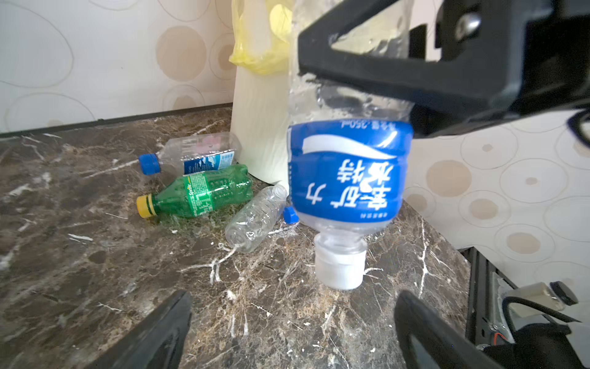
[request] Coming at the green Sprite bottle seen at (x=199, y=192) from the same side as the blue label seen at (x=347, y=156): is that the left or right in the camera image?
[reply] Right
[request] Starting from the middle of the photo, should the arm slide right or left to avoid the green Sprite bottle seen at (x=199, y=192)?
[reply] Right
